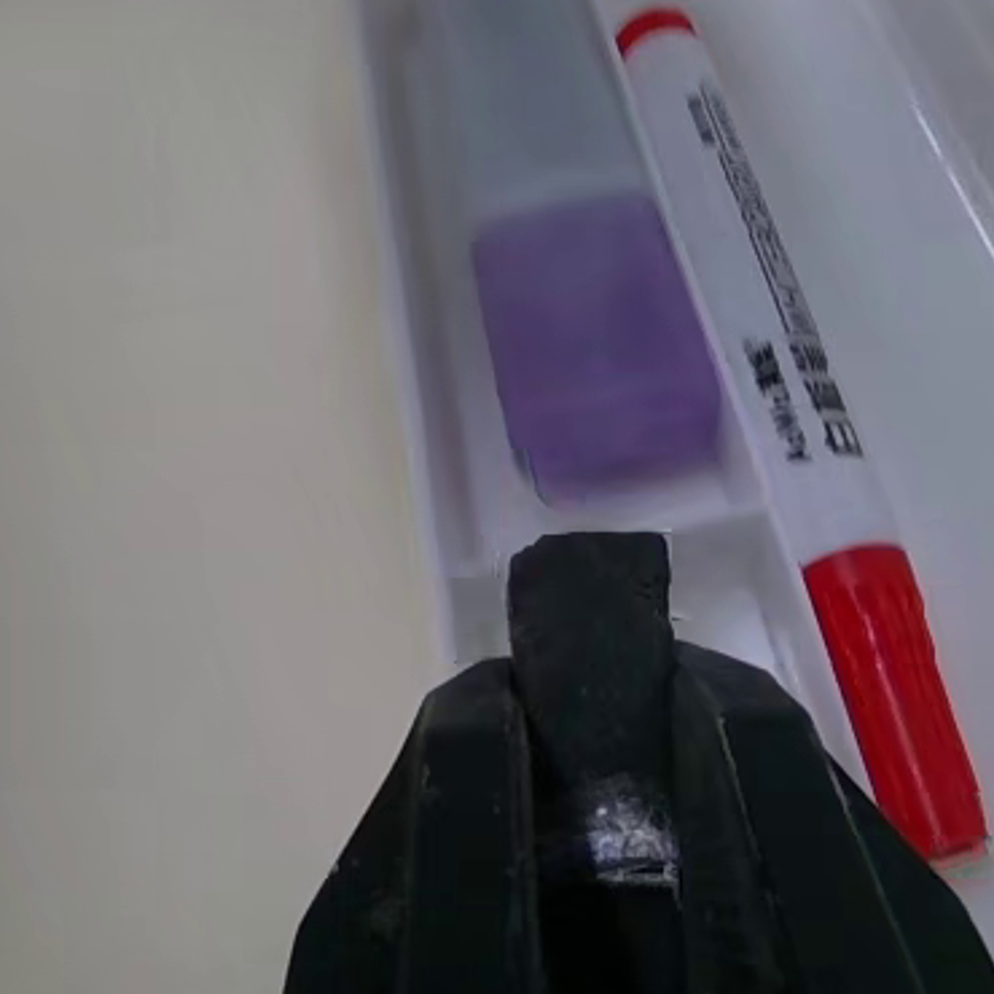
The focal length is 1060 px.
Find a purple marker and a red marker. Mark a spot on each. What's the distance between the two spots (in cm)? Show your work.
Purple marker: pixel (589, 345), depth ≈ 13.2 cm
Red marker: pixel (783, 409), depth ≈ 13.2 cm
Gap across the image ≈ 2.5 cm
Depth gap = 13.2 − 13.2 = 0.0 cm
Distance = √(gap across the image² + depth gap²) = √(2.5² + 0.0²) = 2.5 cm
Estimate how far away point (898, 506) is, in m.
0.135
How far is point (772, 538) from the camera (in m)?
0.128
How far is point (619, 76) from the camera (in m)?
0.152
